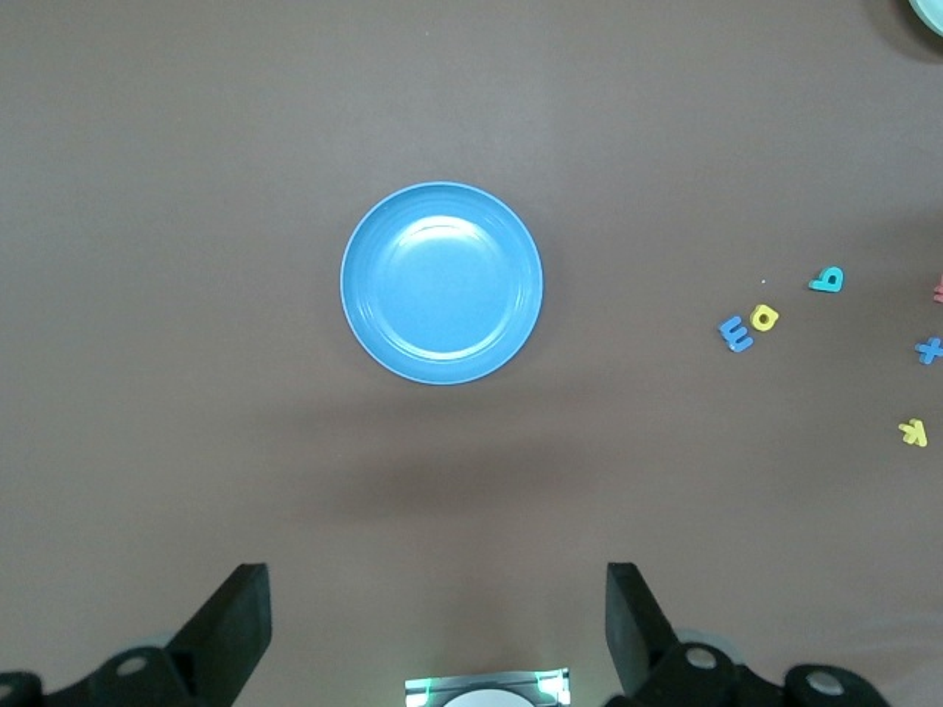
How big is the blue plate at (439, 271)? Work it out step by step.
Physical span ~ 19.6 cm
Edge pixels: (441, 183), (441, 383)
Span in the image = 383 - 183 = 200 px
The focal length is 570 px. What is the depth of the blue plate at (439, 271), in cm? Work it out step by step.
Distance = focal length * physical span / span in the image = 570 * 19.6 / 200 = 55.9 cm
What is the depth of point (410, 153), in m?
0.557
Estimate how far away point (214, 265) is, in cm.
56.6
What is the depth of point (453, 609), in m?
0.647
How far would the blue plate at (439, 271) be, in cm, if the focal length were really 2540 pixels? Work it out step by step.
Distance = focal length * physical span / span in the image = 2540 * 19.6 / 200 = 248.9 cm
